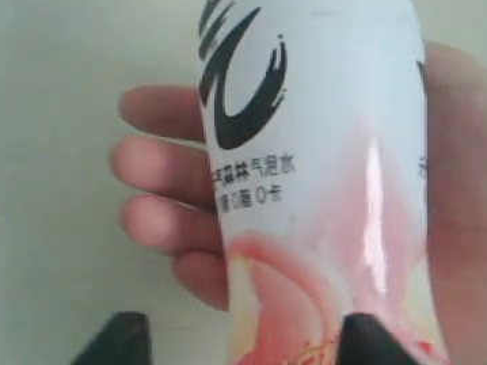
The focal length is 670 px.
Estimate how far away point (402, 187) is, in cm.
16.7
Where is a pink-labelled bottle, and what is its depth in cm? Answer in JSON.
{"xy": [312, 49], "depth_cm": 16.5}
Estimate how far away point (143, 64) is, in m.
0.295
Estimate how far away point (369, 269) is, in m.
0.161
